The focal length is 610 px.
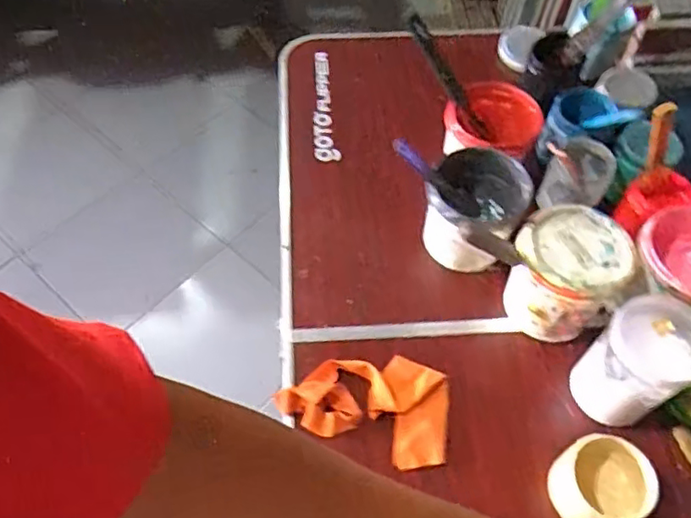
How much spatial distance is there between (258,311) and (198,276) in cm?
21.5

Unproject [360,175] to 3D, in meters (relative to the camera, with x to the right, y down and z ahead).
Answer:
(0.023, -0.129, 0.940)

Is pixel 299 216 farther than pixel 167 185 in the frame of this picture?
No

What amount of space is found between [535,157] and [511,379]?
1.163 ft

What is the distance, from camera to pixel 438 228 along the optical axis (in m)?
0.790

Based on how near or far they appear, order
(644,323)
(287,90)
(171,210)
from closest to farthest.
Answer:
(644,323) < (287,90) < (171,210)

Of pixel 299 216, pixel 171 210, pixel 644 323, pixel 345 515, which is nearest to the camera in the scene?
pixel 345 515

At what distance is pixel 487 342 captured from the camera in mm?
783

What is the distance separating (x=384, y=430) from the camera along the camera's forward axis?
2.330 feet

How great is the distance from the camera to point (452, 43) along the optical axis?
3.580 feet

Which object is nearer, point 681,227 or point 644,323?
point 644,323

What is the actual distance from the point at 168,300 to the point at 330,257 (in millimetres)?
897

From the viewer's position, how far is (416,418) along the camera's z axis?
0.714 metres

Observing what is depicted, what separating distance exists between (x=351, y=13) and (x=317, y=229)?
5.242 feet

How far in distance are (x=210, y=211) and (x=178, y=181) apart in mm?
147

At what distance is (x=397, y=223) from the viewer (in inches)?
35.61

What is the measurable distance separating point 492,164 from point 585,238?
155mm

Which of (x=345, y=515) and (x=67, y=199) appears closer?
(x=345, y=515)

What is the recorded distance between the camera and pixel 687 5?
3.819ft

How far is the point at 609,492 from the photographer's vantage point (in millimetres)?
681

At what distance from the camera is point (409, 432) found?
70.7 cm

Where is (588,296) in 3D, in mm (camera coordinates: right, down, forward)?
(269, 42, 674)

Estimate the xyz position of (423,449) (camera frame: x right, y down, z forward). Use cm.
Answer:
(9.0, 21.9, 70.0)
